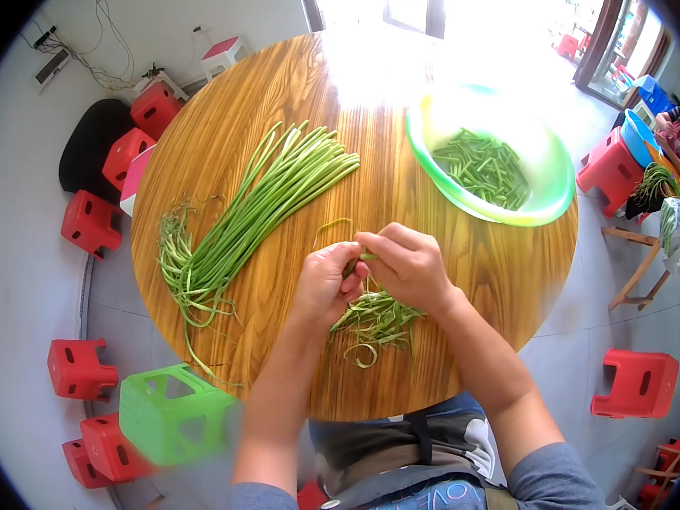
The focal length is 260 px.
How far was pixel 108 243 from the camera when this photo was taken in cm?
112.6

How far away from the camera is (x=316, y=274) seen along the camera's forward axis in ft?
0.922

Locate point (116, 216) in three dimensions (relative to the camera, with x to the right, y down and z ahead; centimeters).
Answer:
(-131.1, -23.7, 110.1)

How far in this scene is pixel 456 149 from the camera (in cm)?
41.6

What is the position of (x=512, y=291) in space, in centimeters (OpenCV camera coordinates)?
(26.5, 5.4, 33.5)

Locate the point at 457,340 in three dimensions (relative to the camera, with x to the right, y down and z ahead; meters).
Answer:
(0.137, 0.099, 0.271)

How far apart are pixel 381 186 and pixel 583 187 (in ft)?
5.484

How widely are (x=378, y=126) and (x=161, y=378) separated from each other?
3.972ft

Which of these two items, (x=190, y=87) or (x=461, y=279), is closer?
(x=461, y=279)

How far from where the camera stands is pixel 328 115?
49.0cm

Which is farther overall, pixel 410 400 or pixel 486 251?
pixel 486 251

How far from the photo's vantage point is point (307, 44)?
62.5cm

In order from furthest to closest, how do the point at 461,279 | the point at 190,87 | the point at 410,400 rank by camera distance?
the point at 190,87, the point at 461,279, the point at 410,400

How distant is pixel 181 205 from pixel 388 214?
0.423 m

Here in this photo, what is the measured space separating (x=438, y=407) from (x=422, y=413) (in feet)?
0.127

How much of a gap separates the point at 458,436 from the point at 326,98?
77.4 centimetres

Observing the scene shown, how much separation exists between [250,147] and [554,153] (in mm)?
591

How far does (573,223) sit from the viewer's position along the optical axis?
1.152 feet

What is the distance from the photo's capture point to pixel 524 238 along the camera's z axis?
35.6cm

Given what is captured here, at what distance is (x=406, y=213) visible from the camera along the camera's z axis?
399 millimetres

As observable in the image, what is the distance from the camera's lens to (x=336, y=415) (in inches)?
12.52

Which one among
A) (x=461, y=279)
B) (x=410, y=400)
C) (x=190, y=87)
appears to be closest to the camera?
(x=410, y=400)
